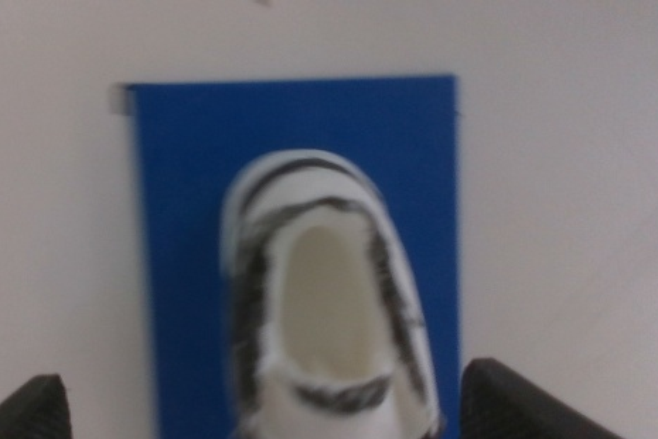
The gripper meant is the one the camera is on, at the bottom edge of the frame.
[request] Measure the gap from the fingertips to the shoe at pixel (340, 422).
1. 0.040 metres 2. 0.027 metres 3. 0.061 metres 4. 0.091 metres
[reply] 2
